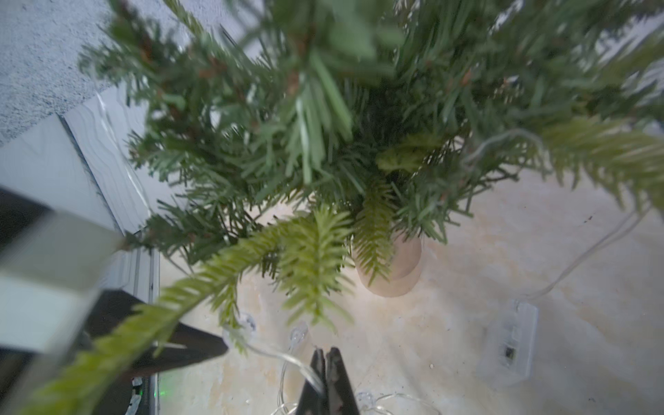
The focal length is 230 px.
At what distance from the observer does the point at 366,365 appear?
0.806ft

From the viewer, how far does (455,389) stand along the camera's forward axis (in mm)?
216

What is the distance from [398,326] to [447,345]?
4.9cm

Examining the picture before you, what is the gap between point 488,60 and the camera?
0.246 ft

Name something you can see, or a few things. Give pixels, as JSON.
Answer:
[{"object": "pot", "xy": [389, 265]}]

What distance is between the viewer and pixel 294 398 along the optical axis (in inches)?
9.75

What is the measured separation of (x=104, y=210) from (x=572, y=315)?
669 millimetres

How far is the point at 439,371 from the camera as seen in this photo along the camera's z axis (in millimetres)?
226

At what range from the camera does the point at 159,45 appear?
7.2 cm

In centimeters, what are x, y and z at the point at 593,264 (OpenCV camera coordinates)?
(27.4, 4.1, 23.8)

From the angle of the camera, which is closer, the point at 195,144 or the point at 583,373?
the point at 195,144

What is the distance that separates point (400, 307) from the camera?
0.267m

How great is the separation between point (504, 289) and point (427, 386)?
12.5 cm

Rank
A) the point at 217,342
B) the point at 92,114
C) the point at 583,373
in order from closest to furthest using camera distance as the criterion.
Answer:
the point at 217,342, the point at 583,373, the point at 92,114

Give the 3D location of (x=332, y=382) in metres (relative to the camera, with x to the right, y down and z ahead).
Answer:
(0.001, 0.048, 0.073)

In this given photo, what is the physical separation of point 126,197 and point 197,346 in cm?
39.2

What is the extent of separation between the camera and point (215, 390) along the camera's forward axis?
0.896ft

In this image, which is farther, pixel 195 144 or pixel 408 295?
pixel 408 295
